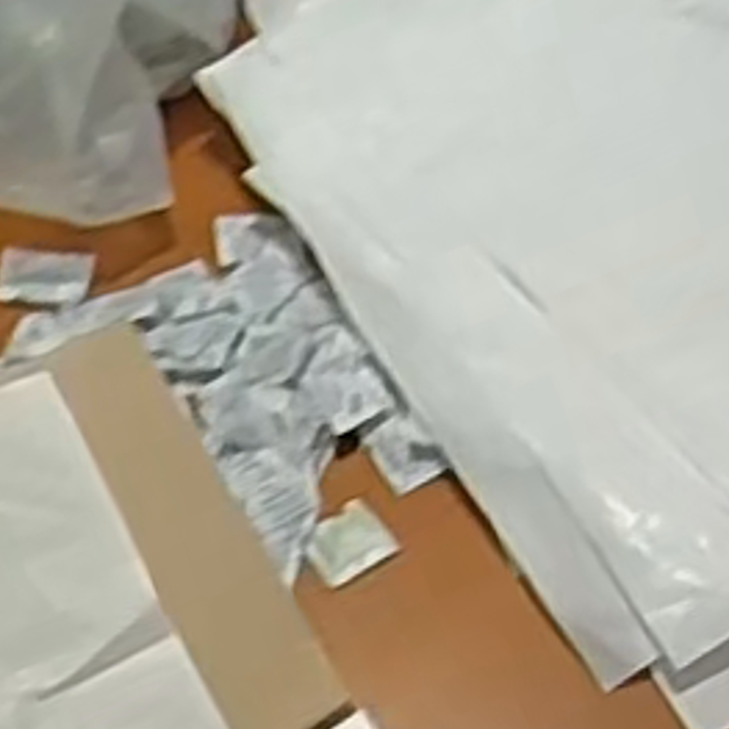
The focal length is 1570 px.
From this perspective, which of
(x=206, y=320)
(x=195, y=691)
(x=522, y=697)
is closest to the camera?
(x=195, y=691)

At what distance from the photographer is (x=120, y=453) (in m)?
0.497

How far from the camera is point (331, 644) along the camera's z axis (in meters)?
0.640

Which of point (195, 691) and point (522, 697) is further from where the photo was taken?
point (522, 697)

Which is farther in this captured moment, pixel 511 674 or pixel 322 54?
pixel 322 54

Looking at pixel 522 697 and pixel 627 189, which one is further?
pixel 627 189

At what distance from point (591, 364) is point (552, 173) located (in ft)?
0.348

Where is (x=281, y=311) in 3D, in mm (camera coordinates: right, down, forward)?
(-37, -24, 717)

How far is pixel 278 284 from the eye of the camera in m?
0.724

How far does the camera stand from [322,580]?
64.3 centimetres

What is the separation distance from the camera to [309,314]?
2.350ft

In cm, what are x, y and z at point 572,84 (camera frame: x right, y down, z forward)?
(10.1, -13.7, 75.9)

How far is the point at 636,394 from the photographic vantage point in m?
0.665

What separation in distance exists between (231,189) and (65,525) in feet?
0.968

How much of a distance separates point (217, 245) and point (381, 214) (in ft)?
0.268

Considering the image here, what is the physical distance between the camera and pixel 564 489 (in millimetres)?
640

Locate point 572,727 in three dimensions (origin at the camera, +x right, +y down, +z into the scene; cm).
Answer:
(8.1, 14.1, 61.1)

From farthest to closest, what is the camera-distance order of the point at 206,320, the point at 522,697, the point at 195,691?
the point at 206,320 → the point at 522,697 → the point at 195,691

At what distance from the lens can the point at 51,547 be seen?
0.489 m

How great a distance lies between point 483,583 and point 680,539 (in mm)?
82

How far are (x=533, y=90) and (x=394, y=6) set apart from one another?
78 mm

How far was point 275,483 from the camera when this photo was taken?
2.138 feet

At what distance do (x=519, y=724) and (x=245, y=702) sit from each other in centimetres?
16.5
